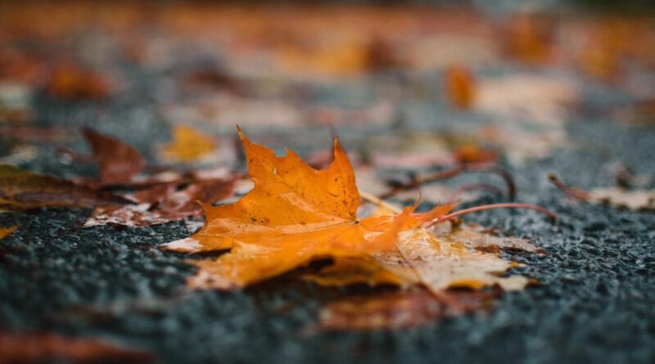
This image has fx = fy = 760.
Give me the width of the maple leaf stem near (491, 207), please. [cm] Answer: Approx. 0.2cm
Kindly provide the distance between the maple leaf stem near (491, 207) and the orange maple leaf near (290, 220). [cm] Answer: Approx. 7.2cm
